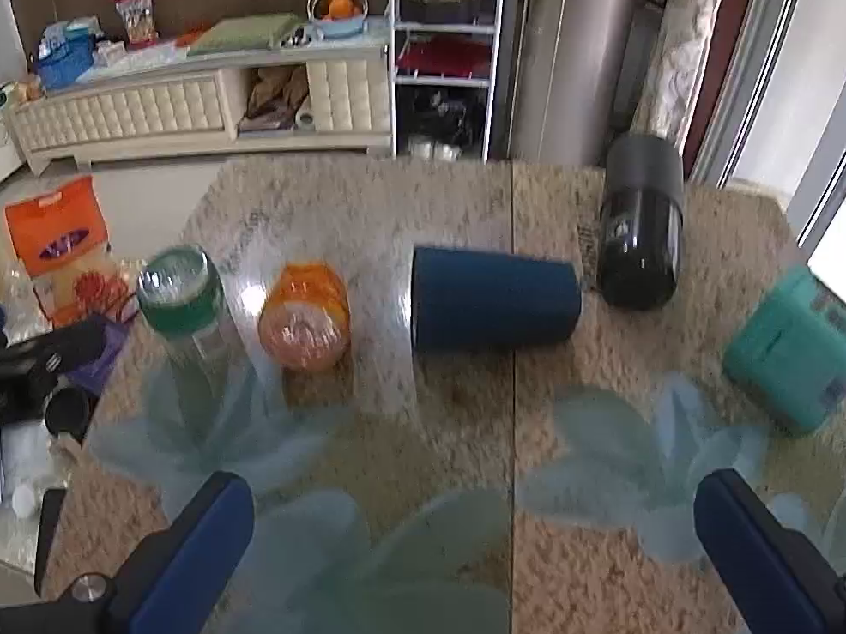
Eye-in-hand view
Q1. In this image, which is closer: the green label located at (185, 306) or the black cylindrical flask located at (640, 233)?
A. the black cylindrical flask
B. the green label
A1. B

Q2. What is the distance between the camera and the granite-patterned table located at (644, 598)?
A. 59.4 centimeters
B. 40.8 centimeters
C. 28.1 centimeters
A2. C

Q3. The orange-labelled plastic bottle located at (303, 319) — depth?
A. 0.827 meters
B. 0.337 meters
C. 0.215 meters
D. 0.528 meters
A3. B

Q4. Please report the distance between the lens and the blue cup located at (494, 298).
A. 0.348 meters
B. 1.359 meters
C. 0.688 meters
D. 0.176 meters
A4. A

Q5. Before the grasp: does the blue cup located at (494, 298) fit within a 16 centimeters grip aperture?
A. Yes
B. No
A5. A

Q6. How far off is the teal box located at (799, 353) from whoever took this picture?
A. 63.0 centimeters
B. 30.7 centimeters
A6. B

